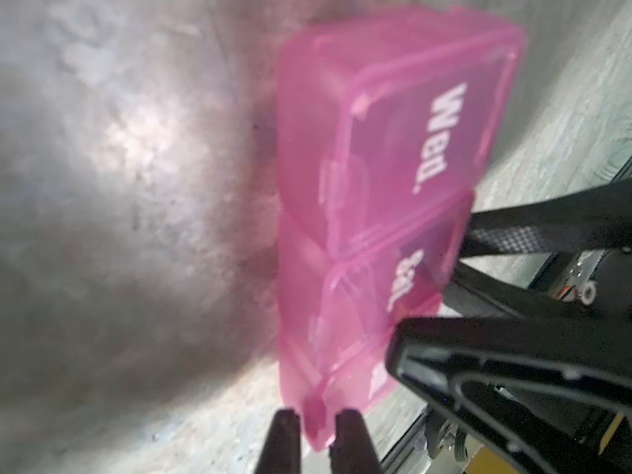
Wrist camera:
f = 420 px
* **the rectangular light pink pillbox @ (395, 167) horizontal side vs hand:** right
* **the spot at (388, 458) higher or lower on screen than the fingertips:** lower
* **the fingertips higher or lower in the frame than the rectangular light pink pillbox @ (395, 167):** lower
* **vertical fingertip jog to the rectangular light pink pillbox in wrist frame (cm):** up: 6.0
